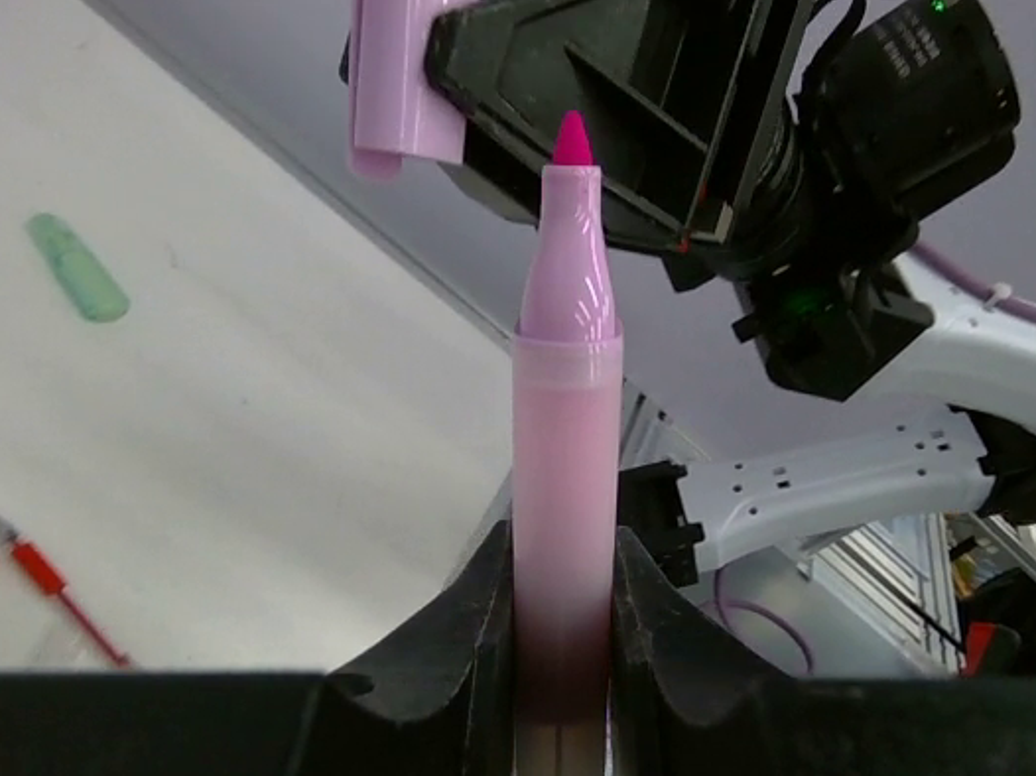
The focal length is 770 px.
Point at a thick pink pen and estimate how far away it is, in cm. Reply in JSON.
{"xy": [566, 347], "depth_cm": 9.4}
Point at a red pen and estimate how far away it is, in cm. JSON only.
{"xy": [22, 550], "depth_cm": 38.8}
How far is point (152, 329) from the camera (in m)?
0.513
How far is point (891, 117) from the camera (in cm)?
25.0
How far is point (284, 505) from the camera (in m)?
0.503
